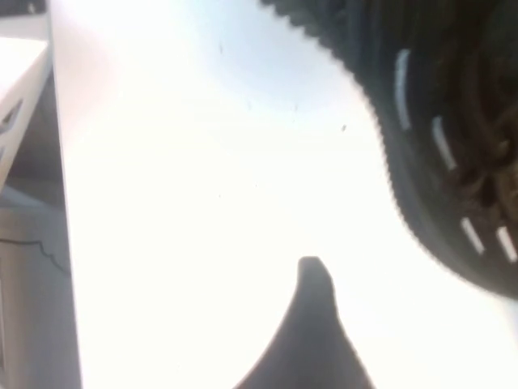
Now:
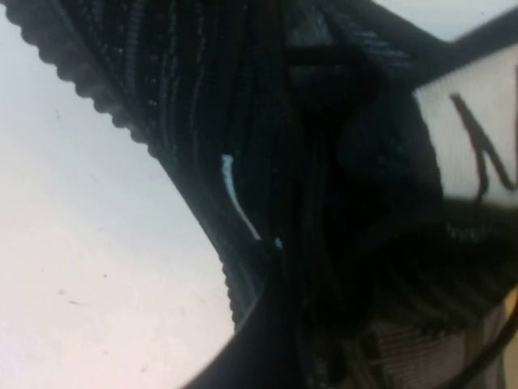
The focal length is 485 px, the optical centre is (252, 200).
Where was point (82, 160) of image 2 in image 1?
[239, 87]
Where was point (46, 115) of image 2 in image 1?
[211, 46]
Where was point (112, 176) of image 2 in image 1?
[264, 103]
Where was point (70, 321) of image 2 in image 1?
[227, 222]
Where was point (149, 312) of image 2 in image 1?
[291, 222]
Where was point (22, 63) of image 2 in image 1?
out of view
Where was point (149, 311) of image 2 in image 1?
[291, 221]
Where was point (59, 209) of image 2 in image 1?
[220, 128]
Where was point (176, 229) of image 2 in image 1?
[316, 154]
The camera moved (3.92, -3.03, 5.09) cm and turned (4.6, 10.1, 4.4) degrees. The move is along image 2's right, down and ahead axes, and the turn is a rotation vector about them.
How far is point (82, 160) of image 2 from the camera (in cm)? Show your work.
Match in image 1: (239, 87)
Lens distortion: small
With the camera's turn undone = (239, 87) rotated by (-4.6, -10.1, -4.4) degrees = (146, 130)
Parallax in x = 146 - 82 = 64 px
Pixels from centre = 146 - 252 = -106 px
Depth = (focal length * move right - pixels from centre * move ahead) / parallax = (485 * 3.92 - (-106) * 5.09) / 64 = (1901.2 - (-539.54)) / 64 = 2440.74 / 64 = 38.1 cm
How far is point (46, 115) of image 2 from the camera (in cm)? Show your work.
Match in image 1: (211, 46)
Lens distortion: small
With the camera's turn undone = (211, 46) rotated by (-4.6, -10.1, -4.4) degrees = (114, 91)
Parallax in x = 114 - 46 = 68 px
Pixels from centre = 114 - 252 = -138 px
Depth = (focal length * move right - pixels from centre * move ahead) / parallax = (485 * 3.92 - (-138) * 5.09) / 68 = (1901.2 - (-702.42)) / 68 = 2603.62 / 68 = 38.3 cm
